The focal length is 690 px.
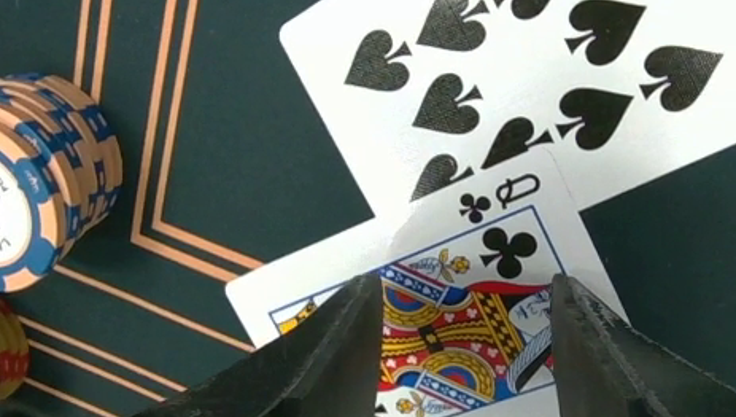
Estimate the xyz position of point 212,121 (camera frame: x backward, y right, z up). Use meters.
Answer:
(-0.165, -0.035, 0.020)

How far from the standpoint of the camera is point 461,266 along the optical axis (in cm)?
15.4

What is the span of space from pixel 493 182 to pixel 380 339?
4.1 cm

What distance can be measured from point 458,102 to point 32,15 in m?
0.103

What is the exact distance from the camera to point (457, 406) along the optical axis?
0.166m

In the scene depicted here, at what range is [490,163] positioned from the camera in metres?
0.145

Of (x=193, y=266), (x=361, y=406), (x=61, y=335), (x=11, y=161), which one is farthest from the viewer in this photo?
(x=61, y=335)

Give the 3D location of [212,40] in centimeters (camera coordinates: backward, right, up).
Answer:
(-15.8, -3.4, 3.7)

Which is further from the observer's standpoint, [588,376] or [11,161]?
[11,161]

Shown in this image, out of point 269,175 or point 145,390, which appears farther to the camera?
point 145,390

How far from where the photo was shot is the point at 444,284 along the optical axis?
157mm

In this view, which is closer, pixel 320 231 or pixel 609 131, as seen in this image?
pixel 609 131

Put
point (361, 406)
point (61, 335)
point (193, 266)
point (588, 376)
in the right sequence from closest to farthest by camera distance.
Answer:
point (588, 376)
point (361, 406)
point (193, 266)
point (61, 335)

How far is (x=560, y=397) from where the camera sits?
0.436ft

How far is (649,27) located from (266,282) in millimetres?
105

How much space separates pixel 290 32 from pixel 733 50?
90 mm

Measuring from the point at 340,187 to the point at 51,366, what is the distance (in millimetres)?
106

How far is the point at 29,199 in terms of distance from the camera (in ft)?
0.517

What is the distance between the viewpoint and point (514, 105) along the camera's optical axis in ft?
0.457

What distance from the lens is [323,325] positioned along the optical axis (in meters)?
0.114

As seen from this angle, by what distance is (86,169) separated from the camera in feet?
0.538

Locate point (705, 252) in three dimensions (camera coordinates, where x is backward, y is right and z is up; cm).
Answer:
(-13.5, 7.0, -0.9)
